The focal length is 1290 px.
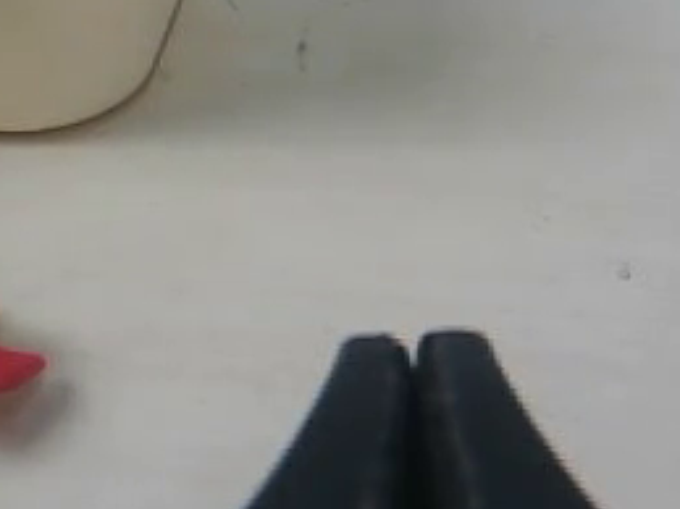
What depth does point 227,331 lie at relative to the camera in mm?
408

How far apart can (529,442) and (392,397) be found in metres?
0.012

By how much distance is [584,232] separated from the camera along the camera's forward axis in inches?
17.40

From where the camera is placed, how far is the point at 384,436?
0.097 meters

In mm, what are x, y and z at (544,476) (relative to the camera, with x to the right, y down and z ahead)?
(14, 15, 92)

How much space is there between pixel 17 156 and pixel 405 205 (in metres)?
0.146

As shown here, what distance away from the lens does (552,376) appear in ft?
1.278

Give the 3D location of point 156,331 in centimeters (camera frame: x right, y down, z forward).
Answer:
(-5.6, 2.3, 40.9)

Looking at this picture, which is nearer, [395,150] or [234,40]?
[395,150]

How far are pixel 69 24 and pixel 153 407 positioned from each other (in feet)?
0.504

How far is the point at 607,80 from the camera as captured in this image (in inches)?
20.34

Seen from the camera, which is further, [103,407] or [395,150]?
[395,150]

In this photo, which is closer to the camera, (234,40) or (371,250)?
(371,250)

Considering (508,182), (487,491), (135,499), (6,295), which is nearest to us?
(487,491)

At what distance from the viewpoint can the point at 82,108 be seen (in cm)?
49.2

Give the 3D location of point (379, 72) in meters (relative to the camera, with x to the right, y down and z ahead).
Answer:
(0.016, -0.074, 0.523)

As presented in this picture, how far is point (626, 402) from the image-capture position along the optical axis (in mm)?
381

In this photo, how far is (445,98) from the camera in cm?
50.8

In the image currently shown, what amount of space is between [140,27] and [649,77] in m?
0.205

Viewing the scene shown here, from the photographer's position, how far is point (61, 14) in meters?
0.458

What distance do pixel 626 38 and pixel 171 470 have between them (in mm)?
285

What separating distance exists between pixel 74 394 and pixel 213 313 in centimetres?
5.0

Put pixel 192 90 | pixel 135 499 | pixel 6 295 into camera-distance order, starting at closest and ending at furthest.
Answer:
pixel 135 499 → pixel 6 295 → pixel 192 90
